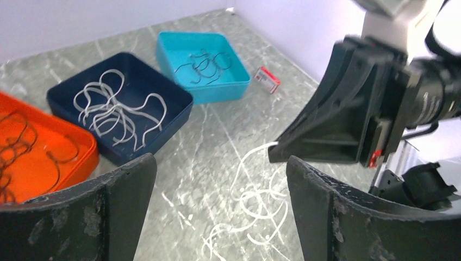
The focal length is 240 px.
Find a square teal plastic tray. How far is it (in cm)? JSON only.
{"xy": [185, 47], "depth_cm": 61.6}
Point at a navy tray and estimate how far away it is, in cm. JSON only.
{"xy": [146, 81], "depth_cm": 50.7}
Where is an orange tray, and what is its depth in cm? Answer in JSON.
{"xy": [48, 149], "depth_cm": 37.3}
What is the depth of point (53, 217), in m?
0.06
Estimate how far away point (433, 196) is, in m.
0.44
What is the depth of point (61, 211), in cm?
6.6
